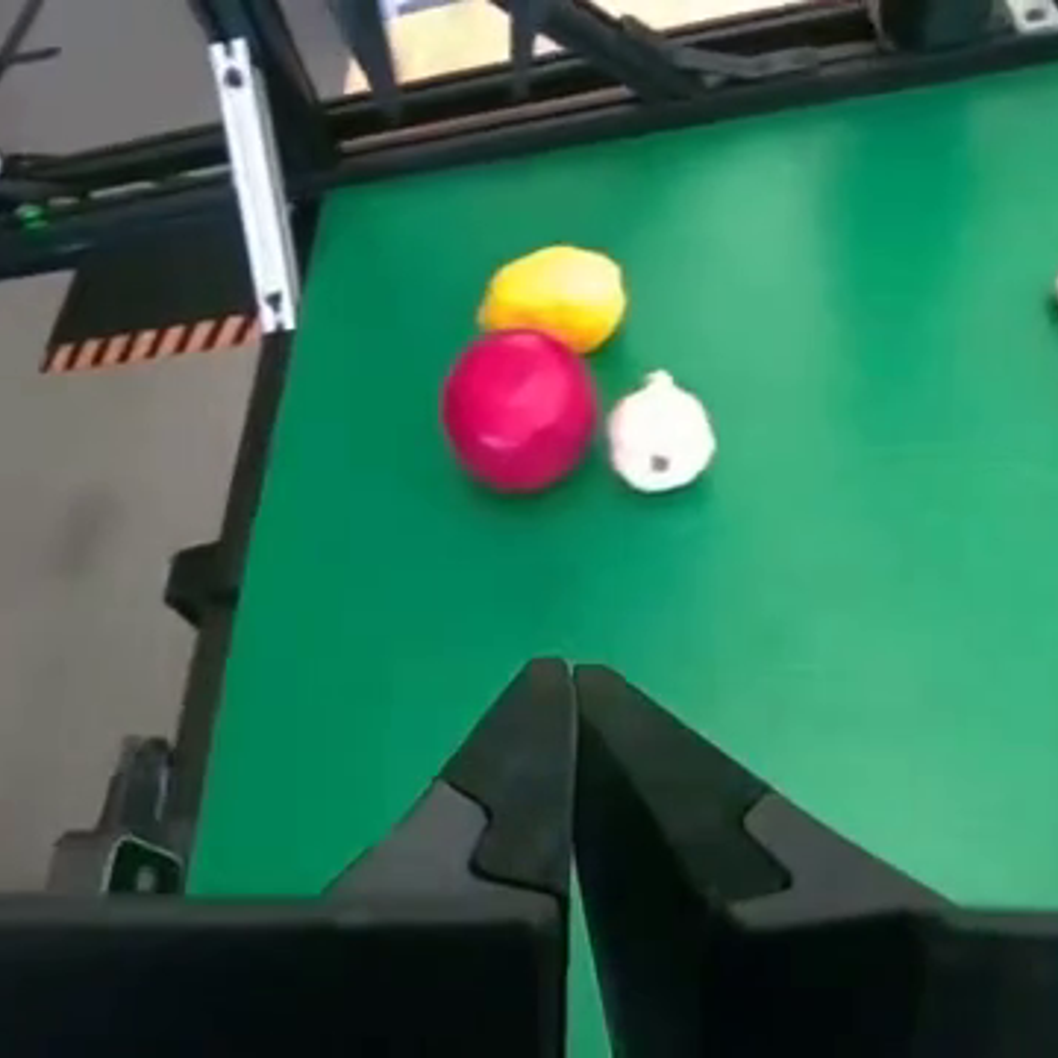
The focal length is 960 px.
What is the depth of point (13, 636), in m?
1.578
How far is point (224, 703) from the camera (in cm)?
41.0
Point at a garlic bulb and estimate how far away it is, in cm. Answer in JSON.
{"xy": [656, 415], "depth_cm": 38.9}
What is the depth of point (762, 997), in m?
0.054
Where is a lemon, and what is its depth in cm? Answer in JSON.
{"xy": [553, 292], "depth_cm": 43.6}
